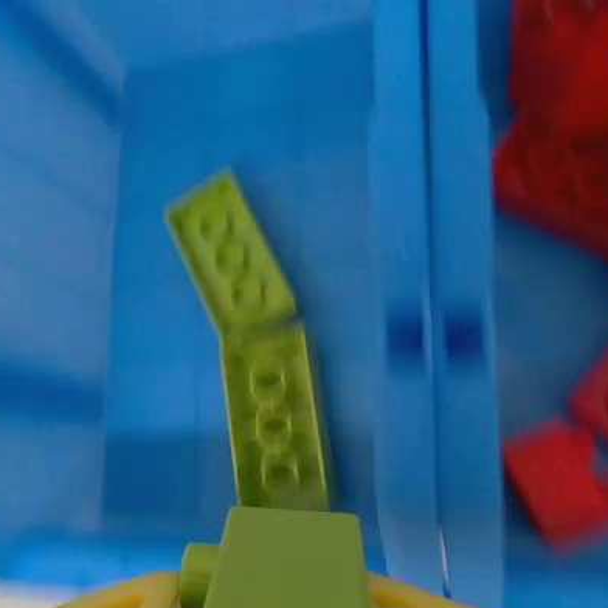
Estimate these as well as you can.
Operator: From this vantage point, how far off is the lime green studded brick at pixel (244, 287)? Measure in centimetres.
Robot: 23.1 centimetres
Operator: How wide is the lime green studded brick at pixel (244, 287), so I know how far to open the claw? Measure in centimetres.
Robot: 3.2 centimetres
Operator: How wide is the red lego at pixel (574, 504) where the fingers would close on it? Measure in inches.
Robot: 0.8 inches
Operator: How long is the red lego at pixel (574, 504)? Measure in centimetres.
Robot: 3.2 centimetres
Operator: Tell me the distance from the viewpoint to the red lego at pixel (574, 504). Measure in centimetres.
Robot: 16.9 centimetres
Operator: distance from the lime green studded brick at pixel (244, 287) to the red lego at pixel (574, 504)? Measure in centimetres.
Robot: 13.1 centimetres
